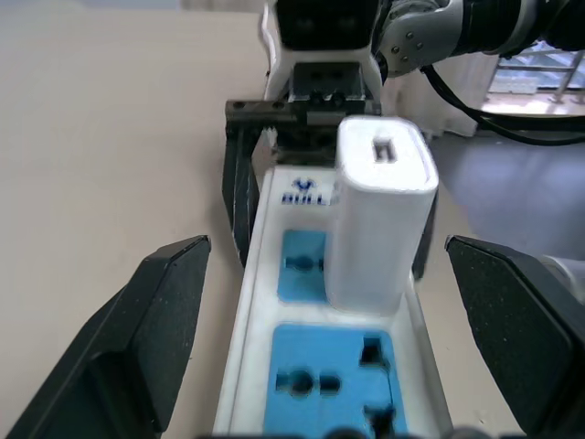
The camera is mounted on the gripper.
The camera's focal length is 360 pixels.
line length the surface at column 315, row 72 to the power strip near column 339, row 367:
0.13 metres
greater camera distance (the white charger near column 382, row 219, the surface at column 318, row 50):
the surface at column 318, row 50
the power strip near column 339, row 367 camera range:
0.10 metres
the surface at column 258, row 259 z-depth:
0.13 metres
